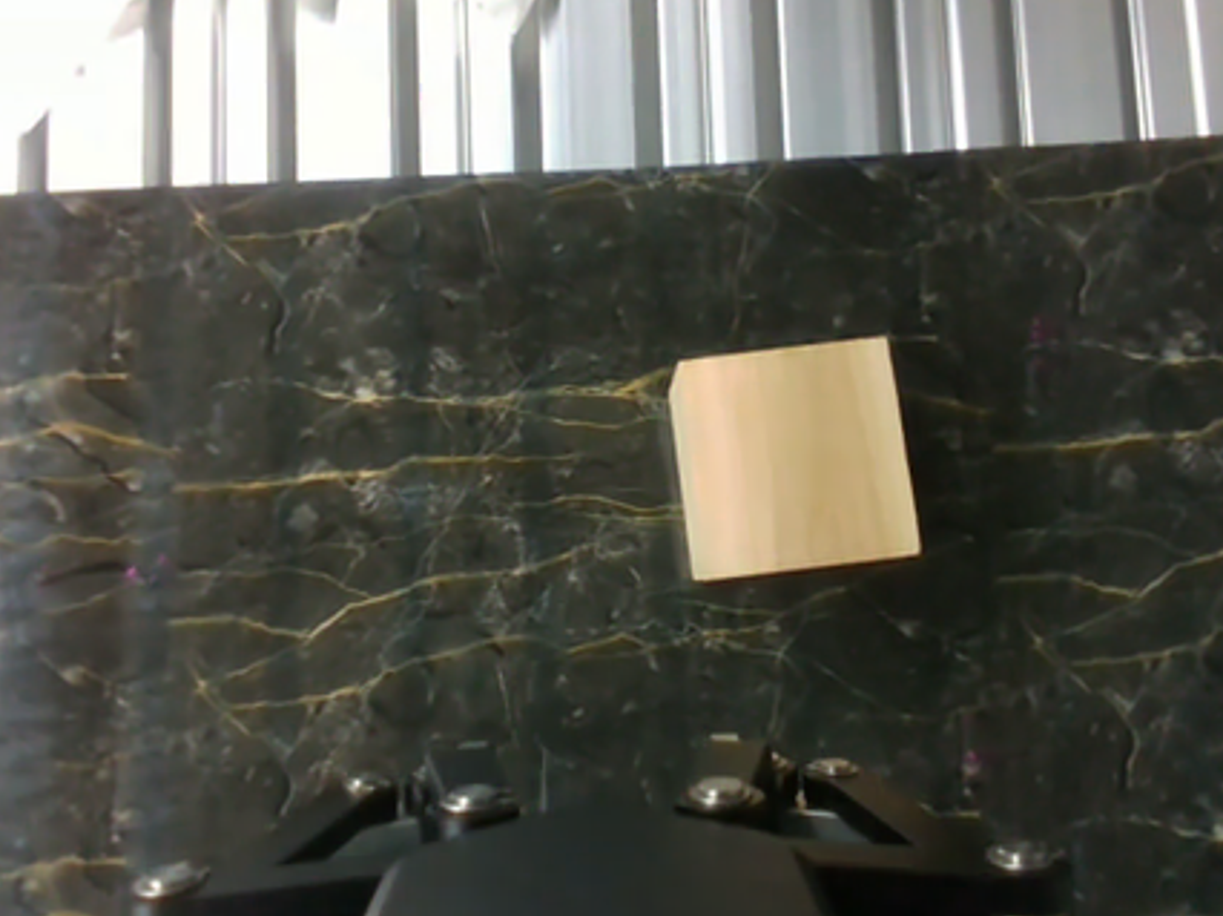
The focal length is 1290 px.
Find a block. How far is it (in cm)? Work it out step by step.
Position in the image: (799, 503)
Opposite edges: (778, 350), (807, 567)
Apparent size = √((807 - 778)² + (567 - 350)²) = 219 px
Actual size ≈ 5.9 cm
Depth = focal length · actual size / apparent size = 1290 · 5.9 / 219 = 34.8 cm
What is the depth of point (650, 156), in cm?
42.3
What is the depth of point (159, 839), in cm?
39.0
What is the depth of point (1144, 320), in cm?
41.6
